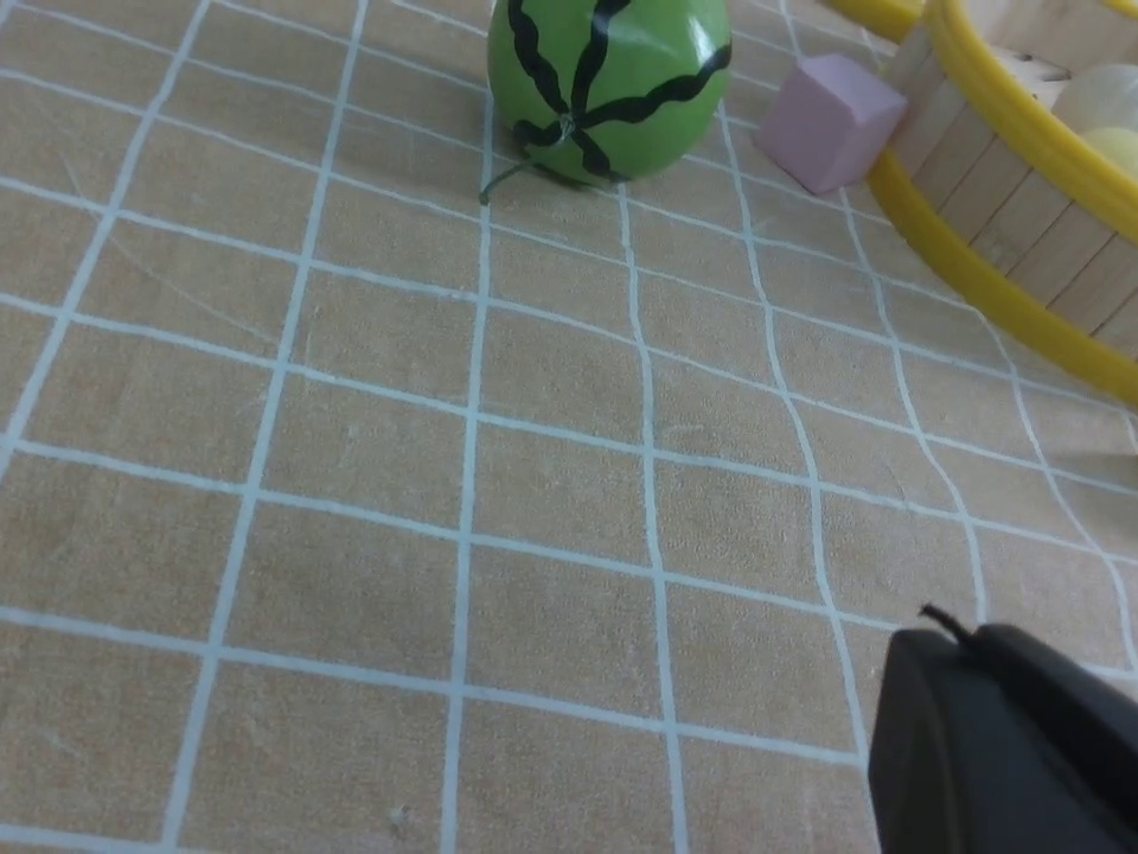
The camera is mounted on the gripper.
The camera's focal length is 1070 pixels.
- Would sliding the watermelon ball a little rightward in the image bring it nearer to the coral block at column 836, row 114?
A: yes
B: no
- A
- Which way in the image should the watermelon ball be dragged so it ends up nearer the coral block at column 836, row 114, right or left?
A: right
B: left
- A
